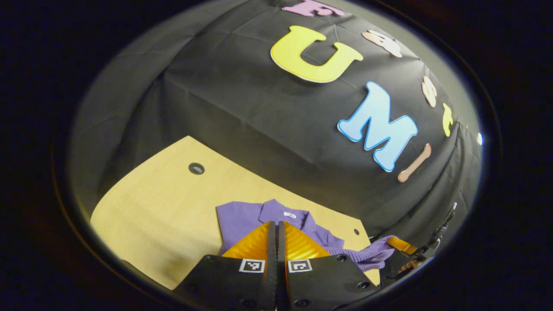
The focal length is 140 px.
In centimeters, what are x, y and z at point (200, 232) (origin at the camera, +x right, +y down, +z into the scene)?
(-18.8, 20.9, 25.7)

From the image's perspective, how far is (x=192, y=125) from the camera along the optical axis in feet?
1.77

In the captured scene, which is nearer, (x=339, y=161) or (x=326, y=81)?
(x=326, y=81)

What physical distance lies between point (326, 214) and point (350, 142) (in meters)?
0.43

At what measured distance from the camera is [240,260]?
0.208ft

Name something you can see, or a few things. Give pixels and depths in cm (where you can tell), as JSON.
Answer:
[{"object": "purple collared shirt", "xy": [242, 216], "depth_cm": 35.2}, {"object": "collar", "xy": [272, 211], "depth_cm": 44.2}, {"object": "wooden table", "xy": [150, 207]}]

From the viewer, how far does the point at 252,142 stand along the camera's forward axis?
55.1cm

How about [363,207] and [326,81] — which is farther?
[363,207]

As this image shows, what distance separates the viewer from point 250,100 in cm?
48.0

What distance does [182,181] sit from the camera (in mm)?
350

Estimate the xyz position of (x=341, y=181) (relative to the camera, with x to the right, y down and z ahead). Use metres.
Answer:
(0.312, 0.126, 0.600)

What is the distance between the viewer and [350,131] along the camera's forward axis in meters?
0.49

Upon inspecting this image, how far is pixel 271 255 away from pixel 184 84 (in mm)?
743

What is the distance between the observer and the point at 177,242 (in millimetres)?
192

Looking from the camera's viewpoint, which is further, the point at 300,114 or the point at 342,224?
the point at 342,224

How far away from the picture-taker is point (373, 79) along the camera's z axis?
1.284 feet

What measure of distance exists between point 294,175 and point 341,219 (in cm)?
42.2

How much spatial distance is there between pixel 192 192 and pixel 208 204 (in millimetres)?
63
